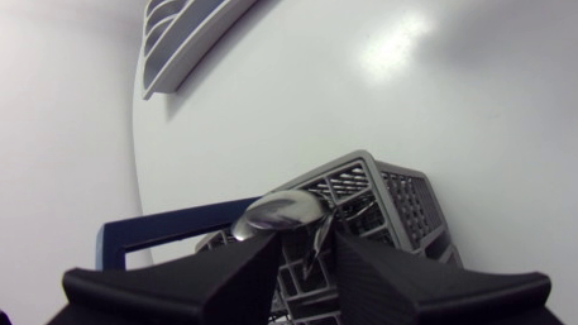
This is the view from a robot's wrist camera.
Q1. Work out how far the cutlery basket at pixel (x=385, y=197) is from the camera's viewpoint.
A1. 11.2 centimeters

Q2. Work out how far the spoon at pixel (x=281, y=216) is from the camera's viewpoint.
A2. 10.9 centimeters

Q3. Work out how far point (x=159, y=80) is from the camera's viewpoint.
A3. 42.5 centimeters

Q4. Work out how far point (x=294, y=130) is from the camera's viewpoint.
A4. 30.0 centimeters

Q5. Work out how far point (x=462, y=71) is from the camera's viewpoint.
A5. 19.3 centimeters

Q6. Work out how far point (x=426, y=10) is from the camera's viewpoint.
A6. 21.2 centimeters

